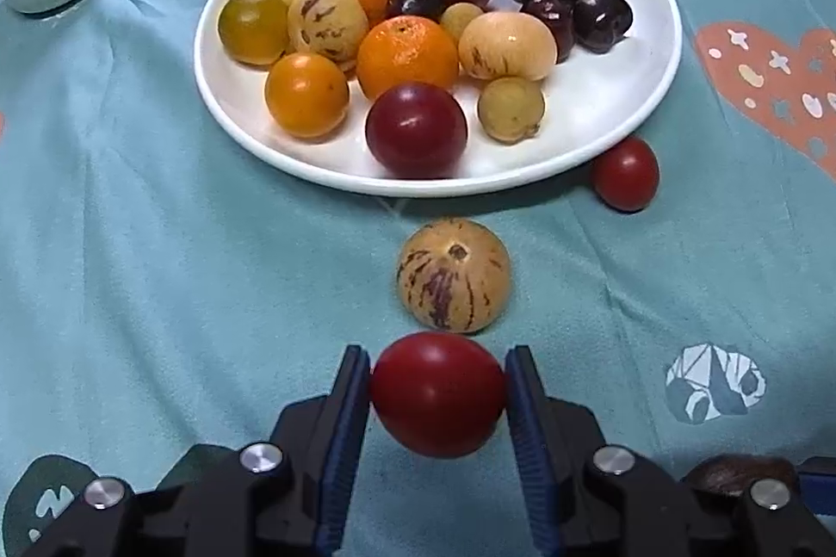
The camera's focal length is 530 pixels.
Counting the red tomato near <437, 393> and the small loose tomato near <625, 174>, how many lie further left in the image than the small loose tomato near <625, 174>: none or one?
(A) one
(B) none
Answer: A
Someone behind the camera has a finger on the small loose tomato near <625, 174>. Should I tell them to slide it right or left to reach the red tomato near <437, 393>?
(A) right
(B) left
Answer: B
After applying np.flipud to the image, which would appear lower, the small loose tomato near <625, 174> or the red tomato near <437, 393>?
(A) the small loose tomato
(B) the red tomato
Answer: A
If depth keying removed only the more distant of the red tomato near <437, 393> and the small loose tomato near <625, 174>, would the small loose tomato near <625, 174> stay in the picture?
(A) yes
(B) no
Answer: B
